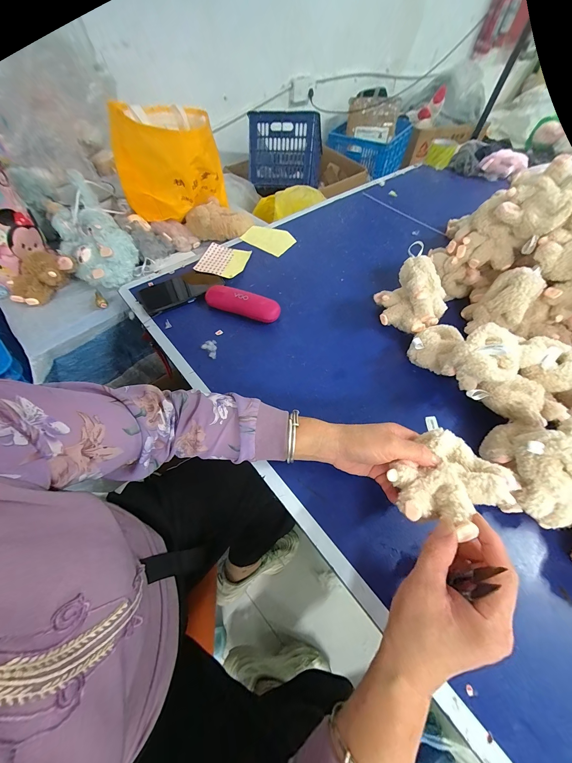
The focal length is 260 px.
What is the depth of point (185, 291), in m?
0.544
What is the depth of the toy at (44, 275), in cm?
54.8
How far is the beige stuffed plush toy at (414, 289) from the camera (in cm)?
47.9
